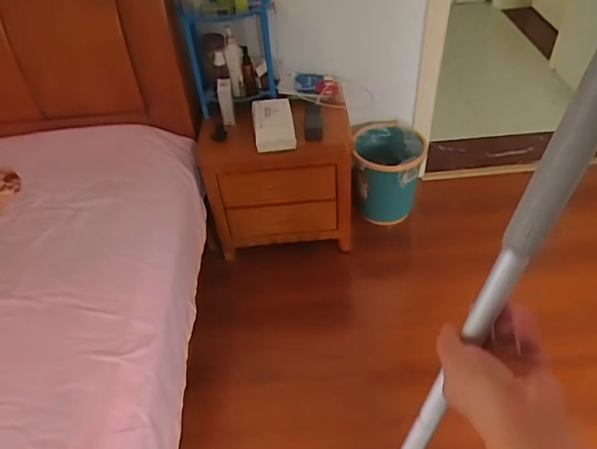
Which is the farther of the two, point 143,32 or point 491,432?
point 143,32

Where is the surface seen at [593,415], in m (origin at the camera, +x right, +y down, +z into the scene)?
(0.826, 0.534, 1.349)

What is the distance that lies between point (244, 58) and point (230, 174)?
0.441 metres

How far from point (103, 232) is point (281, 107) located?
731 millimetres

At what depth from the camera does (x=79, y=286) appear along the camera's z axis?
3.874 ft

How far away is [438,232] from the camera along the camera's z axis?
2.120 metres

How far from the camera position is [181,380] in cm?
125.8

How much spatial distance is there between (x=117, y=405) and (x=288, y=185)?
3.068ft

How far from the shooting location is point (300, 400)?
148.7cm

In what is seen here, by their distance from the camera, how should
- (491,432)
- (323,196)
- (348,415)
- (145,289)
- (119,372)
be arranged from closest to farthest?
(491,432) < (119,372) < (145,289) < (348,415) < (323,196)

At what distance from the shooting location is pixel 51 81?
1.574m

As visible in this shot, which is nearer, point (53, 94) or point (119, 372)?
point (119, 372)

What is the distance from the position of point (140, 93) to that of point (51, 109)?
31.6 cm

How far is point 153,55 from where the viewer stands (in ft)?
5.138

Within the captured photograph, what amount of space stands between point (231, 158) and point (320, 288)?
2.233 feet

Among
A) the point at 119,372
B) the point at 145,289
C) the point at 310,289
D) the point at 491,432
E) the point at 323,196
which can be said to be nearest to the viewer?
the point at 491,432

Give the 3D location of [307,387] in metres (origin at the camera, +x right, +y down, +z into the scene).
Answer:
(0.028, 0.512, 1.514)

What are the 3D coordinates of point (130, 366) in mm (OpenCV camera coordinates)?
(-360, 303, 1031)

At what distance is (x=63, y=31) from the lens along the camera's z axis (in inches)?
57.02

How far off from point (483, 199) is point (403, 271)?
1.947ft

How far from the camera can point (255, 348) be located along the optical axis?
5.162 feet

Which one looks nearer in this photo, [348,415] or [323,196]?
[348,415]

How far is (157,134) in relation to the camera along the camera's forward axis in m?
1.683
